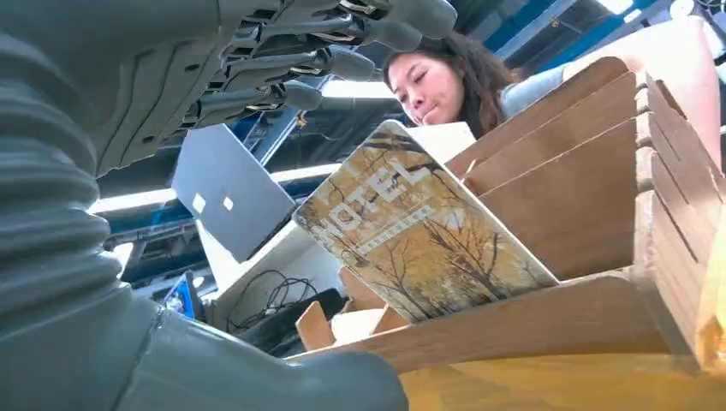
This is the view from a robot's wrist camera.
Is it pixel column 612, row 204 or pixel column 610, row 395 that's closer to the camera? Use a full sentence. Weighing pixel column 612, row 204 against pixel column 610, row 395 for camera distance, the nearer is pixel column 610, row 395.
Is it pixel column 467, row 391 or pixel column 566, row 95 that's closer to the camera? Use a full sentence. Weighing pixel column 467, row 391 against pixel column 566, row 95 for camera distance, the nearer is pixel column 467, row 391.
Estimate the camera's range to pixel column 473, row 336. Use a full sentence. Pixel column 473, row 336 lies at roughly 9.5 cm from the camera.
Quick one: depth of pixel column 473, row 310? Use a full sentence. Measured from the camera, pixel column 473, row 310 is 9.4 cm away.
